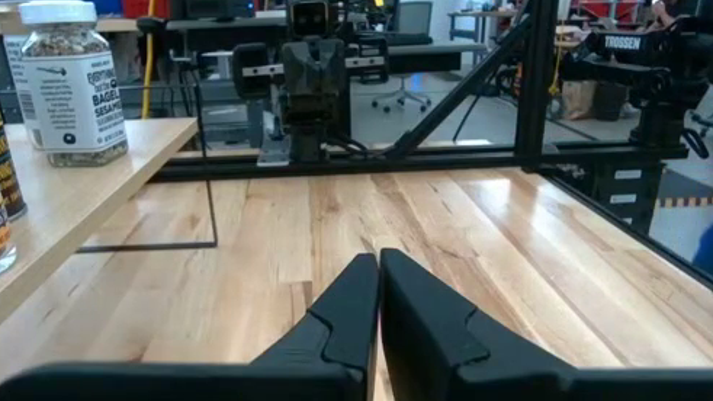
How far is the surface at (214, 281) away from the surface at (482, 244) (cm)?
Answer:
Just about 30.9cm.
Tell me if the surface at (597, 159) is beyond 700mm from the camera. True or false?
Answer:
True.
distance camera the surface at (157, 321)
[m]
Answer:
That's 0.423m.
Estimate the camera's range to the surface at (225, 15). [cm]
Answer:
I'd say 131.1cm.
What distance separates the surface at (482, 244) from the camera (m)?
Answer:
Somewhere near 0.564m.
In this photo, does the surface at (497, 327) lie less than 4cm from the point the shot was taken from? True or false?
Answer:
False.
